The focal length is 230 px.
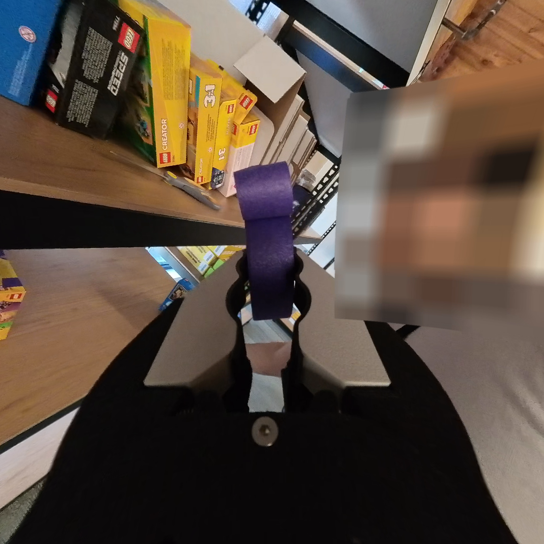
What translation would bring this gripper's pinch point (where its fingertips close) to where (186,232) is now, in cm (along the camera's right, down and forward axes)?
(-13.3, -4.7, 20.6)

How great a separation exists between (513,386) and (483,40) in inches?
134.20

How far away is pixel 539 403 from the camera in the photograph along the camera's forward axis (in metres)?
0.221

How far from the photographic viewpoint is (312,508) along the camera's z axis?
0.040m

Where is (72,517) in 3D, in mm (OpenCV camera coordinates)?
(-34, 42, 39)

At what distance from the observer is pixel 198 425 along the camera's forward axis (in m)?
0.051

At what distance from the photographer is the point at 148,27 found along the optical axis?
0.266m

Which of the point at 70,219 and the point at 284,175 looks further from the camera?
the point at 70,219

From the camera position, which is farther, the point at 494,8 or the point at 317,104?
the point at 494,8

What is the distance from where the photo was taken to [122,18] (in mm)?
246

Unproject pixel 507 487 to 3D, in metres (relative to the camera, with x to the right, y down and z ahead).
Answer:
(0.210, 0.193, 0.204)

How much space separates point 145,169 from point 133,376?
0.379 metres

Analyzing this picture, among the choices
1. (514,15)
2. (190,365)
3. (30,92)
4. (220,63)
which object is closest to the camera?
(190,365)

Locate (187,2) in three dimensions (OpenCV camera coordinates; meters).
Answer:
(-0.154, -0.492, 0.417)

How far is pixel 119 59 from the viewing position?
269 mm

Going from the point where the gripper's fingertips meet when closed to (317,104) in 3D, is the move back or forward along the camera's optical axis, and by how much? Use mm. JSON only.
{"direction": "forward", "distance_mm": 1203}

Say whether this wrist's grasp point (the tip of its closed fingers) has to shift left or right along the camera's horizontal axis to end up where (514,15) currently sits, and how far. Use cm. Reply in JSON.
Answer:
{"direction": "right", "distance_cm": 195.0}

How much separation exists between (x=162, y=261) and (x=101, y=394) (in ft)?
4.558

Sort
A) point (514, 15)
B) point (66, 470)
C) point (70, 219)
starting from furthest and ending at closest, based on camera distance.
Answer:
point (514, 15), point (70, 219), point (66, 470)

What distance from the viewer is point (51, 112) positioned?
286mm

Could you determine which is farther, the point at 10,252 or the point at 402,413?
the point at 10,252

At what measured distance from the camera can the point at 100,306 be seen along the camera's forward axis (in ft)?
2.346

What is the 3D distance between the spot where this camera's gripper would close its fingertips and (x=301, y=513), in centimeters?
12.6

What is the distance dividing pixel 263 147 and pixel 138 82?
281mm

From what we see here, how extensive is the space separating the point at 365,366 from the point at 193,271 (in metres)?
1.253

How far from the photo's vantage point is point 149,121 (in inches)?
13.88

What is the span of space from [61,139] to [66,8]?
0.124 m
